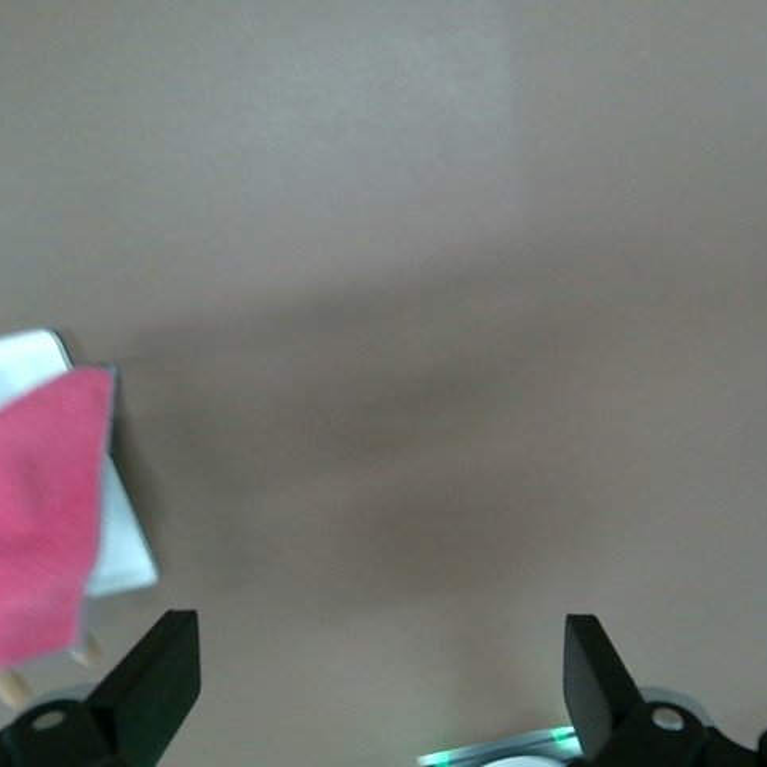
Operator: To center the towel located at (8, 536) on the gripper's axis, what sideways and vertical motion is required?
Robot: The gripper should go 27.5 centimetres left and 6.0 centimetres down.
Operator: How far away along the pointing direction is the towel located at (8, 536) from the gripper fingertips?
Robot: About 25.1 centimetres.
